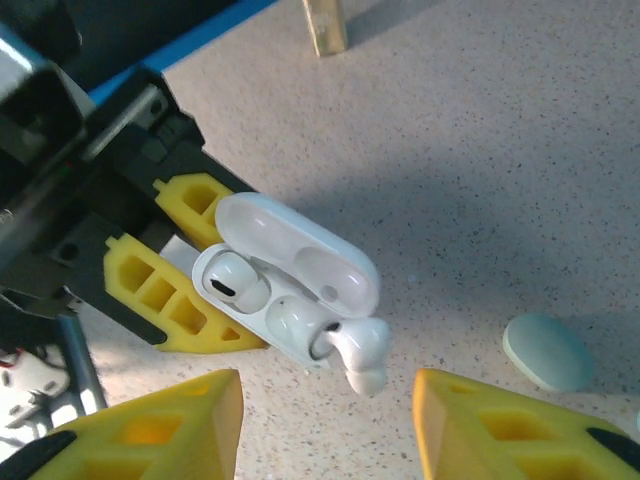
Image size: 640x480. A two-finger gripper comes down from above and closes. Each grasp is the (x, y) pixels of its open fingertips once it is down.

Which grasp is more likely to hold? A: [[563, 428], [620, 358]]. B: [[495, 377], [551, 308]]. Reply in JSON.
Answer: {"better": "B", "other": "slips"}

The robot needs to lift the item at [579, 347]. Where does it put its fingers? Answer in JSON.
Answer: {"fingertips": [[510, 384], [570, 326]]}

